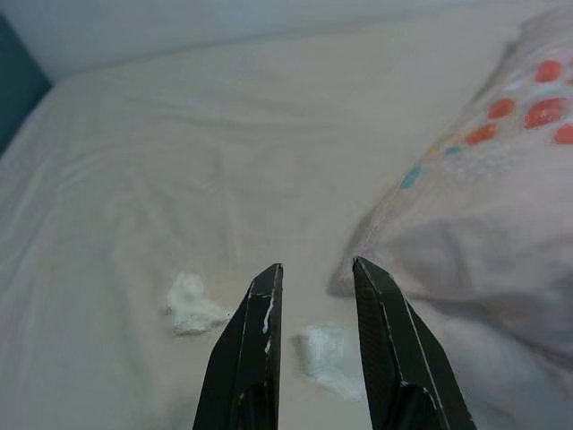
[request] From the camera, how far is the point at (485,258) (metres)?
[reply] approximately 0.300 metres
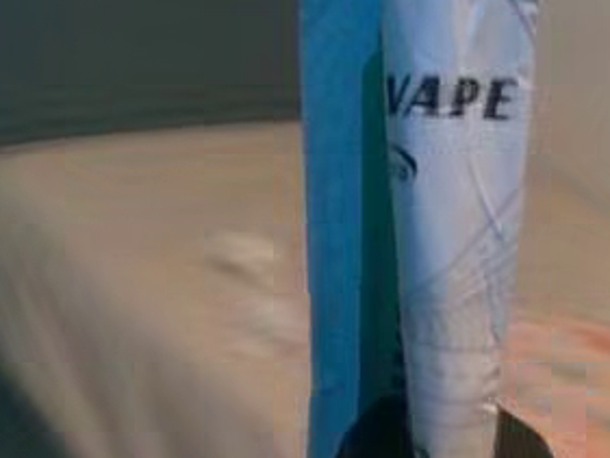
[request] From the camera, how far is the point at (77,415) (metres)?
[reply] approximately 0.854 metres
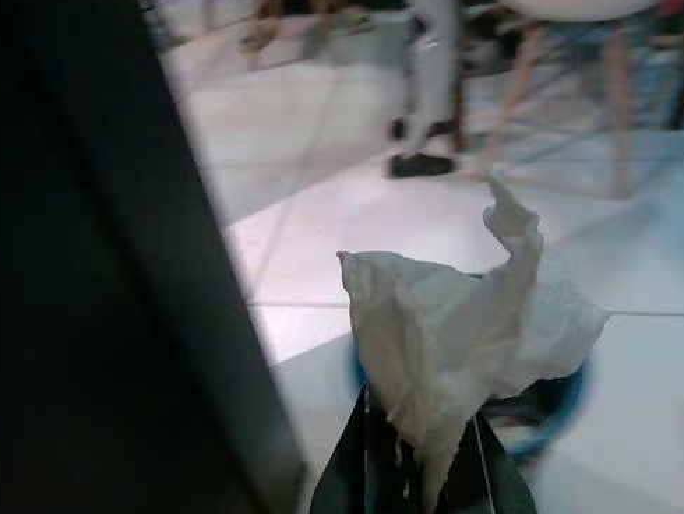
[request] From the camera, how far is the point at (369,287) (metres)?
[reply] approximately 0.086 metres
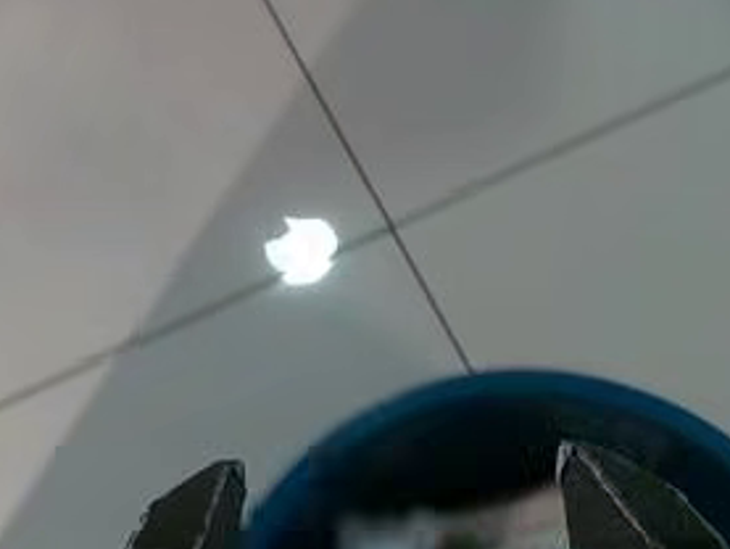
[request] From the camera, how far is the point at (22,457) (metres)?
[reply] approximately 0.755 metres
